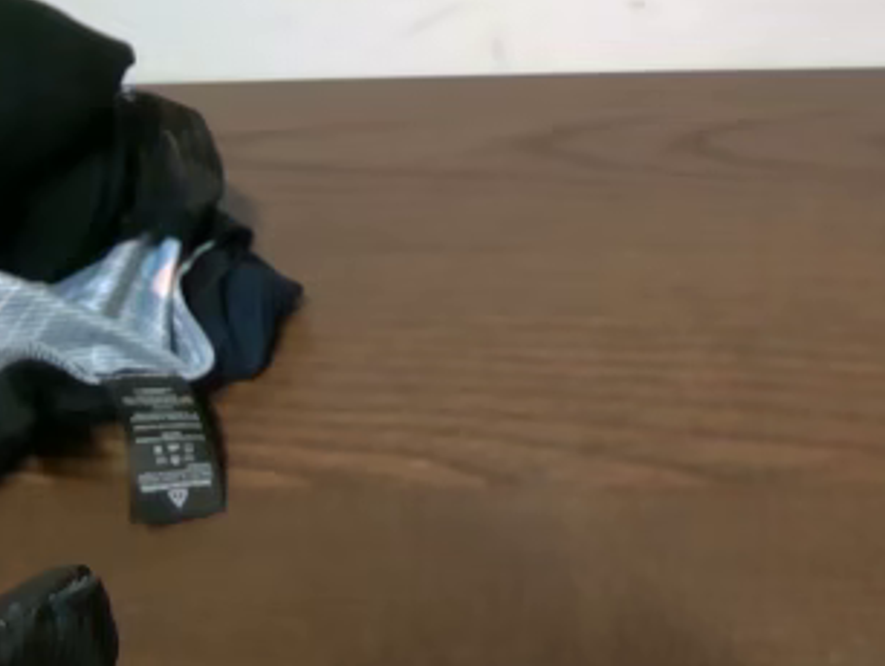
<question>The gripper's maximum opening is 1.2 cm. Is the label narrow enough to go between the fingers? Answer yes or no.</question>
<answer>no</answer>
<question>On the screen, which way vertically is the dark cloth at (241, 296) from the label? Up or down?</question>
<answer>up</answer>
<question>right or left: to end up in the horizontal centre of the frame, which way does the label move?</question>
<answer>right</answer>
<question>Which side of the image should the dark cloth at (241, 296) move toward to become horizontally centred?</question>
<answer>right</answer>
